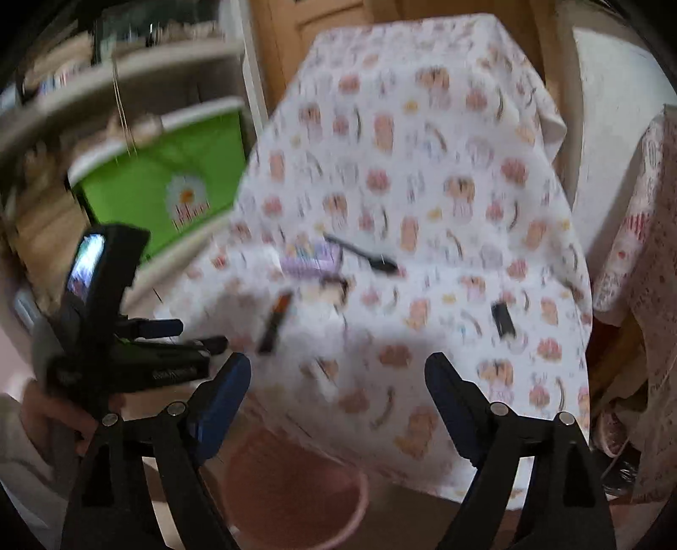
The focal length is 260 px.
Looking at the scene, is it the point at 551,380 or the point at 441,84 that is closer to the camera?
the point at 551,380

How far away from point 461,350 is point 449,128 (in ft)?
0.769

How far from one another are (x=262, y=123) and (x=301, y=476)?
0.847 m

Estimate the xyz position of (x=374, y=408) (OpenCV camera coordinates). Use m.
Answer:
(0.029, 0.102, 0.197)

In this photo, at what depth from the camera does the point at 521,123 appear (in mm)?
177

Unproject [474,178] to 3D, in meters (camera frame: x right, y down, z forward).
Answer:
(0.154, -0.121, 0.250)

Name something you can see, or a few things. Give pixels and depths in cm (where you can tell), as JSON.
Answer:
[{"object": "wrapper", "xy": [275, 323], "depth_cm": 29.2}, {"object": "patterned cloth", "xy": [635, 262]}, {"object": "wooden door", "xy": [305, 25]}]

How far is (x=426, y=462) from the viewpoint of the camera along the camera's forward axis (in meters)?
0.153

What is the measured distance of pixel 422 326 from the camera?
0.847 feet

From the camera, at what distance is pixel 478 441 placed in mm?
62

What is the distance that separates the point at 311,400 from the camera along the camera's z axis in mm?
212

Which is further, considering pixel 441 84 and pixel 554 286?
pixel 554 286

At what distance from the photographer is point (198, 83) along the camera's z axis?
57.7 cm

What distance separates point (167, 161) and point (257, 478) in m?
0.666

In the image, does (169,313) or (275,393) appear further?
(169,313)

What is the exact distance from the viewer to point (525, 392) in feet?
0.564

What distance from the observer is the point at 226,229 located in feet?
1.313

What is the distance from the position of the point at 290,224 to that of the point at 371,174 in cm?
15.1
